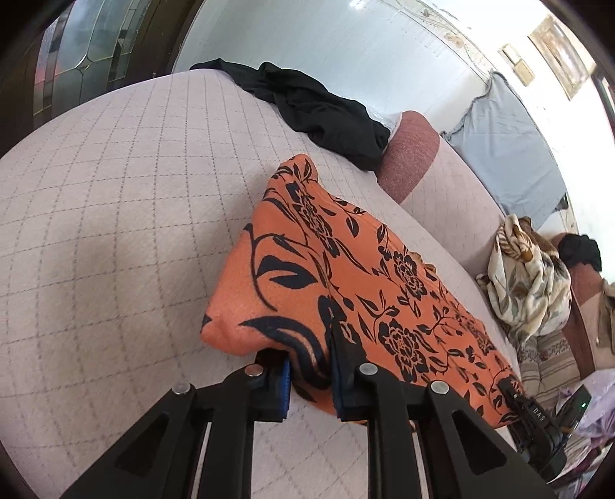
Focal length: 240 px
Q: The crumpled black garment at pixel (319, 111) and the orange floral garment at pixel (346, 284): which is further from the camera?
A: crumpled black garment
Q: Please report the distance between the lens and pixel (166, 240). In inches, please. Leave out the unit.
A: 6.6
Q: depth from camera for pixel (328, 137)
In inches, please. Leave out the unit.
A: 16.1
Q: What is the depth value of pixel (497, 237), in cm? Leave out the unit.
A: 53.9
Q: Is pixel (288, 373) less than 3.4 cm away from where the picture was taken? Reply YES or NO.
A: NO
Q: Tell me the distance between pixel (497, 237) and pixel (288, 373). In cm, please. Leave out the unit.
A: 76.3
